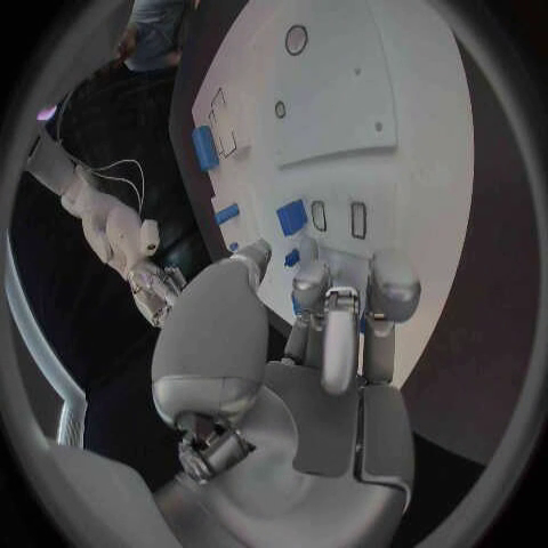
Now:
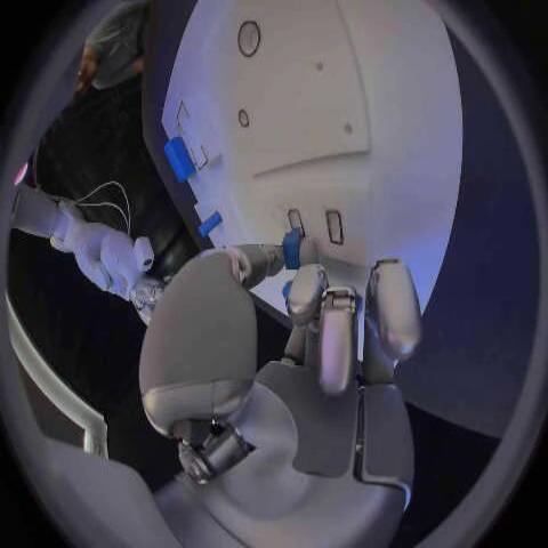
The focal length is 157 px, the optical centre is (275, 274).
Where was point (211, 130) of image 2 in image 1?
[244, 120]
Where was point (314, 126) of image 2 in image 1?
[348, 121]
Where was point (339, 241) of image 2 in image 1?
[361, 235]
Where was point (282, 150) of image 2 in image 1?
[315, 141]
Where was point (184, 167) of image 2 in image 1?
[208, 155]
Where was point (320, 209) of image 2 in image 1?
[345, 201]
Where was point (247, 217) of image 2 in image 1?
[266, 210]
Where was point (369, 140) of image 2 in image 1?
[396, 138]
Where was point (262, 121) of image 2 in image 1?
[298, 113]
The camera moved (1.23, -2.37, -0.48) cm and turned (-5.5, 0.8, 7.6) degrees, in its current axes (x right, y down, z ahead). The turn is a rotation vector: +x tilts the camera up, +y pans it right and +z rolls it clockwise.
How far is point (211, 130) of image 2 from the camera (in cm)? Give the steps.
Match in image 1: (244, 120)
Lens distortion: too large to triangulate
Depth by eye ≈ 13.6 cm
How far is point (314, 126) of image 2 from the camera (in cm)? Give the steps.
Match in image 1: (348, 121)
Lens distortion: too large to triangulate
Depth by eye ≈ 7.4 cm
